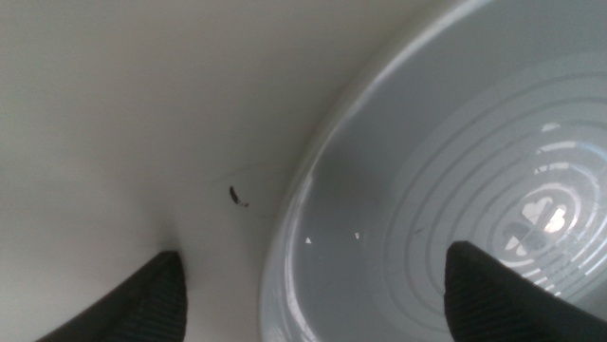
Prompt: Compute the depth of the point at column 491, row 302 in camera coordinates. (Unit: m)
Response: Looks like 0.093m.

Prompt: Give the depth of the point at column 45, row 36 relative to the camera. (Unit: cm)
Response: Looks like 8.0cm.

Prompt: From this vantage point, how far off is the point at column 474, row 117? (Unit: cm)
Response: Roughly 11.3cm from the viewpoint.

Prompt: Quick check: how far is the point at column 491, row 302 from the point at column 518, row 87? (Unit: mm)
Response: They're about 55mm apart.

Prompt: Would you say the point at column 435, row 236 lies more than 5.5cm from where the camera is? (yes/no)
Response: Yes

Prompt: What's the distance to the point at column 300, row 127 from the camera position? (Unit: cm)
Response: It's roughly 10.0cm from the lens.

